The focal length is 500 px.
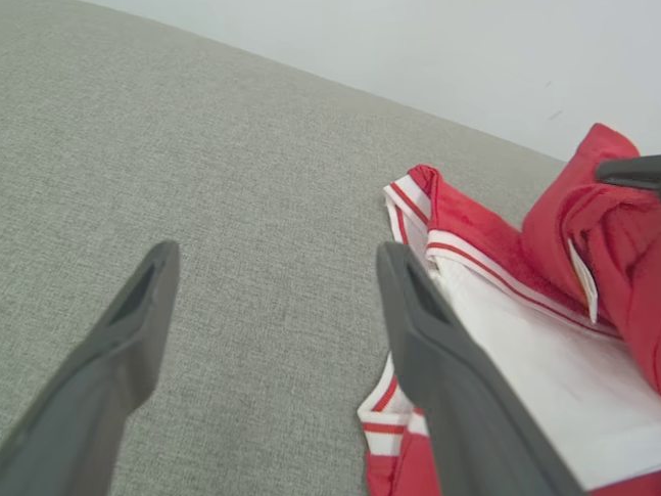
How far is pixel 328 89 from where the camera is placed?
425mm

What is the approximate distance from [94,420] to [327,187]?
242mm

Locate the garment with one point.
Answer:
[641,332]

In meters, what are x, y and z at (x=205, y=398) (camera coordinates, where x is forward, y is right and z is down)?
(0.193, -0.048, 0.058)

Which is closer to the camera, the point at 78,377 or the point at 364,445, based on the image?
the point at 78,377

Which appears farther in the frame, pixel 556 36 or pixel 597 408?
pixel 556 36

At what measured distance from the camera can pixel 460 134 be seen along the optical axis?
1.448ft

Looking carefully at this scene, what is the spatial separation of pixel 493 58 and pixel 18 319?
23.36 inches

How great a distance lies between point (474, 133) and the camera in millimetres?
460

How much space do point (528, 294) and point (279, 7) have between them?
1.544 feet

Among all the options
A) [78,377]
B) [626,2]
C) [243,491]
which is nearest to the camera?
[78,377]

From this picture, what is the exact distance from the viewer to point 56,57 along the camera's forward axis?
0.322m

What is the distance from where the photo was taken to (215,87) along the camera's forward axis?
353 mm

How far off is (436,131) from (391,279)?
35.9cm

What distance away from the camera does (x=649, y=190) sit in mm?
204

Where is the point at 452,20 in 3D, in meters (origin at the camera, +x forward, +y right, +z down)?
(0.586, 0.142, -0.268)

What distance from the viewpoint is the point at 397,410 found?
0.691ft

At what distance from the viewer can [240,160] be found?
0.293 metres
